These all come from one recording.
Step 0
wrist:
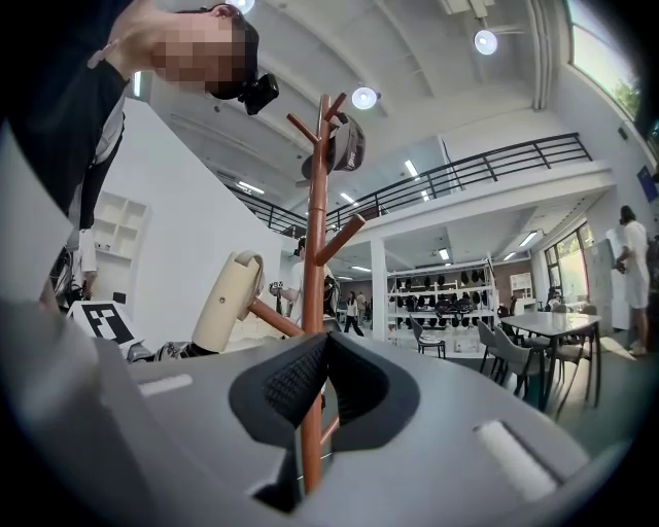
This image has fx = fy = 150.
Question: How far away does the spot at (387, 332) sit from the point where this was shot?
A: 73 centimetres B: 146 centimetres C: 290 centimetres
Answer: C: 290 centimetres

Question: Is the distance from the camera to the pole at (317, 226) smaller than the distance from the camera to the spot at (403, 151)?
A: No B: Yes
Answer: B: Yes

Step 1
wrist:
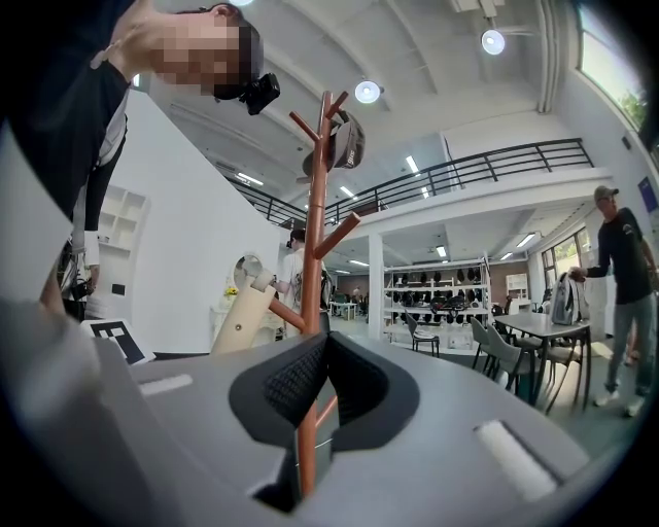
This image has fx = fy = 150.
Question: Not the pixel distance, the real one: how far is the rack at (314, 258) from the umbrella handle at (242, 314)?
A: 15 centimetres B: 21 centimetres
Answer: A: 15 centimetres

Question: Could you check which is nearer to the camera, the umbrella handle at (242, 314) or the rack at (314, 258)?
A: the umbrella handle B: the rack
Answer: A: the umbrella handle

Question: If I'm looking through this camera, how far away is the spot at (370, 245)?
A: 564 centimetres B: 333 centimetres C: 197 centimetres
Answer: B: 333 centimetres

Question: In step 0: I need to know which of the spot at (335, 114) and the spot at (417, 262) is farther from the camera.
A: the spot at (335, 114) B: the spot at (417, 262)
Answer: B: the spot at (417, 262)

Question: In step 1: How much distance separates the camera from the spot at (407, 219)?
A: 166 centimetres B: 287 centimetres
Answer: B: 287 centimetres

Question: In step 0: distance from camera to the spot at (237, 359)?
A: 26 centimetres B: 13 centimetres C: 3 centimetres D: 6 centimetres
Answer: D: 6 centimetres

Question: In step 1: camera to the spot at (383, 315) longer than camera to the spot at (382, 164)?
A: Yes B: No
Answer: B: No

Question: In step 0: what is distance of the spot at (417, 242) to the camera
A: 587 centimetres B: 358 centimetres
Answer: B: 358 centimetres

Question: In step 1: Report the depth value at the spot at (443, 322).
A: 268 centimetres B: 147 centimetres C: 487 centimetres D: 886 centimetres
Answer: A: 268 centimetres

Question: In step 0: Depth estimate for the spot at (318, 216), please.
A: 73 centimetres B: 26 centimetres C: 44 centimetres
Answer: B: 26 centimetres

